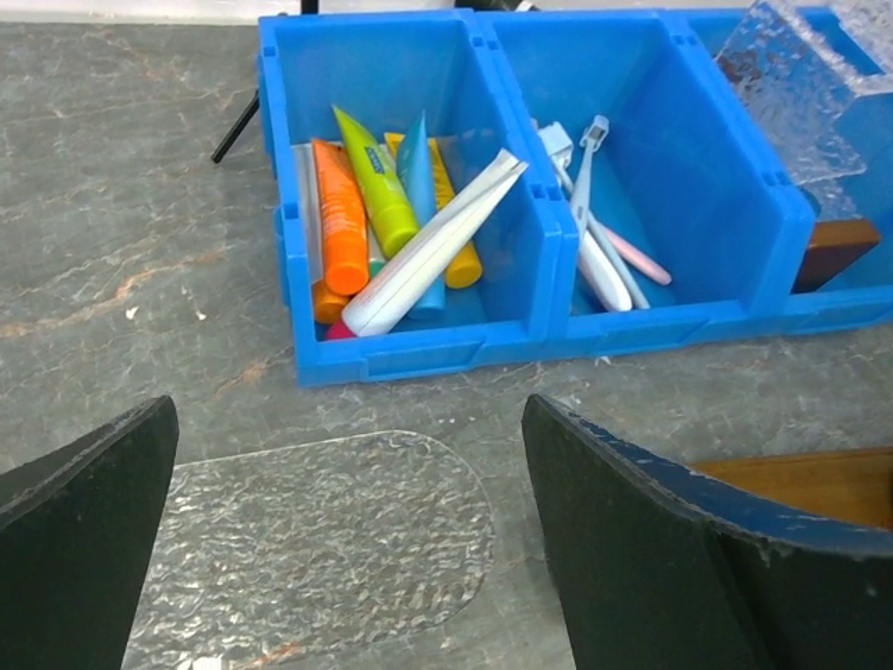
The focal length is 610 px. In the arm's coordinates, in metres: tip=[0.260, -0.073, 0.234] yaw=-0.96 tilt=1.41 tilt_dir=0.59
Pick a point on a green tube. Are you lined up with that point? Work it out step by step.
Green tube: at (389, 210)
Spot straight below the gripper: (322, 569)
Offset right in the image ~ 0.038 m
Offset up in the image ~ 0.210 m
Image right, in the arm's axes = (cos(yaw), sin(yaw)) = (cos(-0.96), sin(-0.96)) = (0.574, -0.819)
Image up, in the arm's axes = (-sin(yaw), cos(yaw)) = (0.819, 0.574)
Move = offset right * image right + offset up * image up = 0.038 * (0.574, -0.819) + 0.210 * (0.819, 0.574) = (0.194, 0.089) m
New position = tip + move = (0.260, -0.073) + (0.194, 0.089) = (0.454, 0.016) m
Length of the move = sqrt(0.194**2 + 0.089**2) = 0.213 m
Lined up (within 0.02 m)? 0.213 >= 0.02, so no
